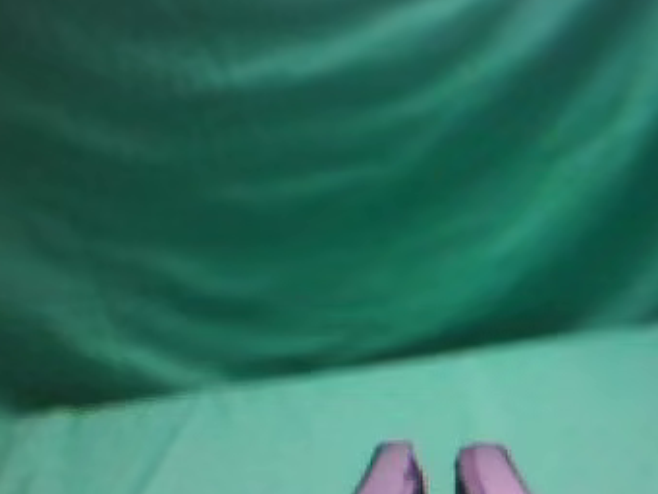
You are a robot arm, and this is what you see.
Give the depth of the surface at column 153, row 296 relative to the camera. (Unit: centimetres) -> Approximately 79.2 centimetres.
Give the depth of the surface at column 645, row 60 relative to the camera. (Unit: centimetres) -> Approximately 65.0 centimetres.
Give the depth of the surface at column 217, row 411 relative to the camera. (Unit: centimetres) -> Approximately 74.8 centimetres.
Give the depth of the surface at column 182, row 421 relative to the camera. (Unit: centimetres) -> Approximately 75.0 centimetres.
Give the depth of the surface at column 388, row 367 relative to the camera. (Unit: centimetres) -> Approximately 74.0 centimetres.
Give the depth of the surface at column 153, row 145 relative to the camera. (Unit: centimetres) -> Approximately 74.1 centimetres.
